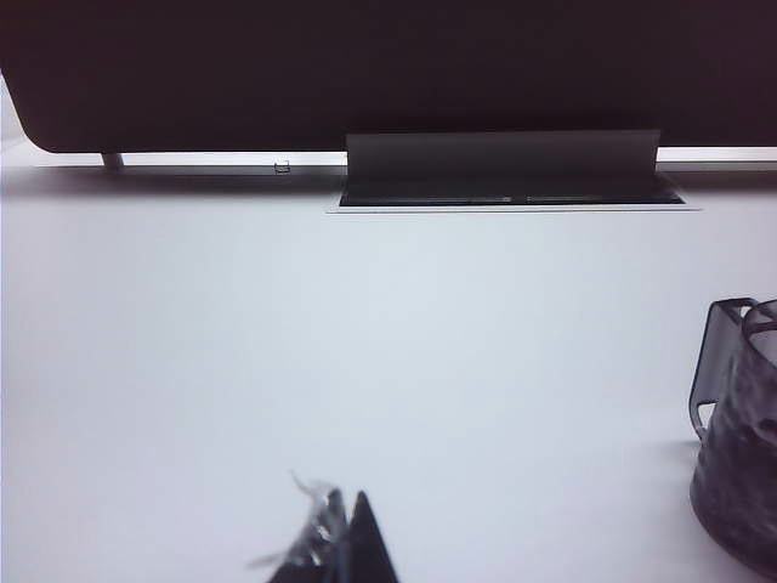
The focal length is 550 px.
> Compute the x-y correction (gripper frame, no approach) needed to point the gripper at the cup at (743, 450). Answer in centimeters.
right 14.9, down 8.6
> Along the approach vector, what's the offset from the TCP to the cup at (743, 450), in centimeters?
10.3
